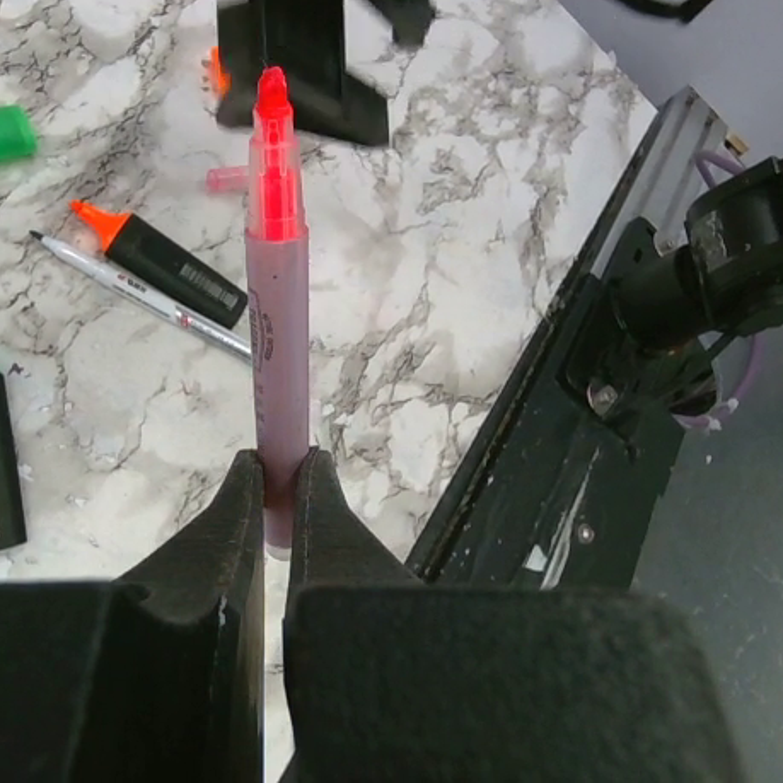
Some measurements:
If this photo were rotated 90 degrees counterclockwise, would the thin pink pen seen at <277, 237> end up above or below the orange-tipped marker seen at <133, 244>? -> Above
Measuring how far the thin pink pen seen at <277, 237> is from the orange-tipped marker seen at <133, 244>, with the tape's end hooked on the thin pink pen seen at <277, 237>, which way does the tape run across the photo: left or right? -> Left
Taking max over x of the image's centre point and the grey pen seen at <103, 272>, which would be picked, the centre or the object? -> The centre
